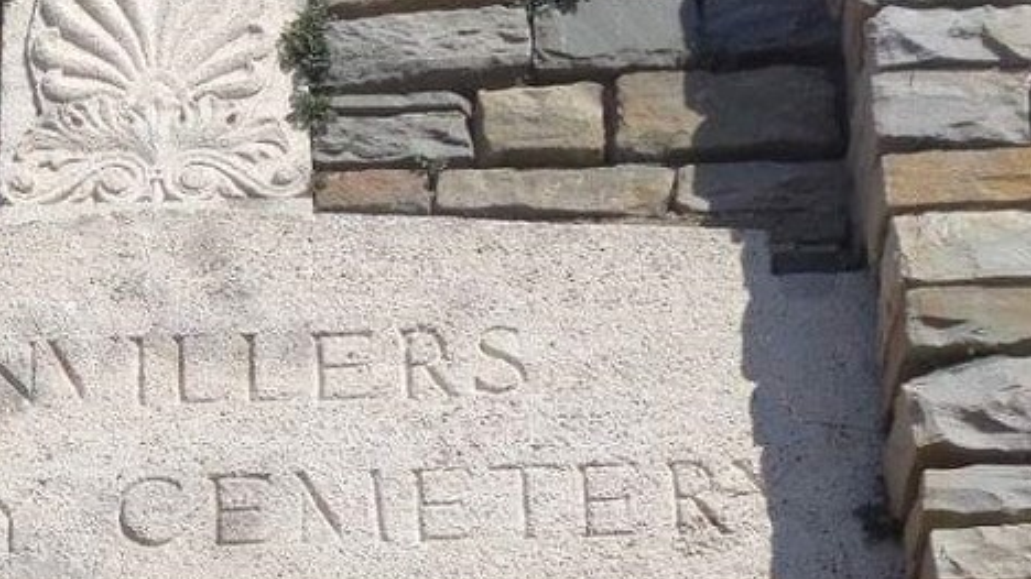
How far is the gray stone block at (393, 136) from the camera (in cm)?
477.0
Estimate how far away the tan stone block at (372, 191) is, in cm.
471.5
